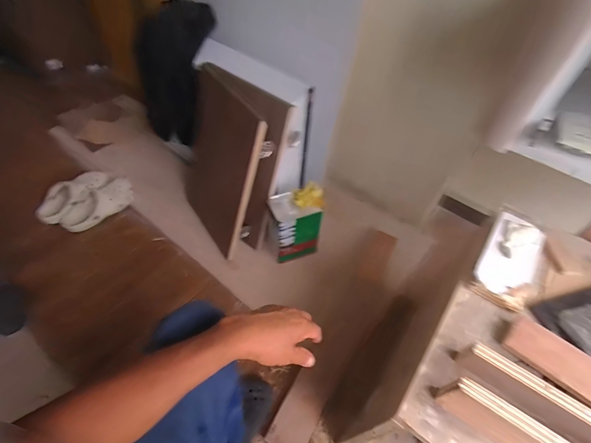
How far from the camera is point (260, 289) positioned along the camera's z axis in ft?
3.793

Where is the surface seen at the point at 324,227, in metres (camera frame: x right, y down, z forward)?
(0.115, 0.026, 1.267)

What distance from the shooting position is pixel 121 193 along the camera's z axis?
1.189 metres

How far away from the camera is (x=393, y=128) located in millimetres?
1107

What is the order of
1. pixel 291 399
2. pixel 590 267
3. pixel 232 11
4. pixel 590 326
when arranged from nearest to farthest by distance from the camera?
pixel 590 326
pixel 590 267
pixel 291 399
pixel 232 11

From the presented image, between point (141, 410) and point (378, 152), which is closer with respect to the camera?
point (141, 410)

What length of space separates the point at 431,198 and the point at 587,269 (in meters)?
0.643

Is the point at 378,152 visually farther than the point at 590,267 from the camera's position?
Yes

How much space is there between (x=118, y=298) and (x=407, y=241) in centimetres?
106.2

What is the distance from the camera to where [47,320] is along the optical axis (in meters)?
1.020

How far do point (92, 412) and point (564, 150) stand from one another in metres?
0.801

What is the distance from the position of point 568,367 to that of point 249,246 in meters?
0.861

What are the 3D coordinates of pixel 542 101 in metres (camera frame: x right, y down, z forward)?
(0.403, -0.195, 0.519)

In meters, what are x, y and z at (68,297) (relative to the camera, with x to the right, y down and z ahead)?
(-0.766, 0.257, 1.058)

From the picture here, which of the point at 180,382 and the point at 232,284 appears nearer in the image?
the point at 180,382

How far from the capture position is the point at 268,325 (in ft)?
1.404

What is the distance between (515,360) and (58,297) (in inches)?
49.29

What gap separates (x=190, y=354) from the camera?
15.43 inches

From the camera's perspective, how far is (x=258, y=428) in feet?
2.462

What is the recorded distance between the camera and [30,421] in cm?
33.4

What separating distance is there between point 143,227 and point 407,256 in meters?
1.003

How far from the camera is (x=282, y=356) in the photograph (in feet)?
1.411

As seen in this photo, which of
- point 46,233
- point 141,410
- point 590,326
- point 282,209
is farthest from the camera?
point 46,233
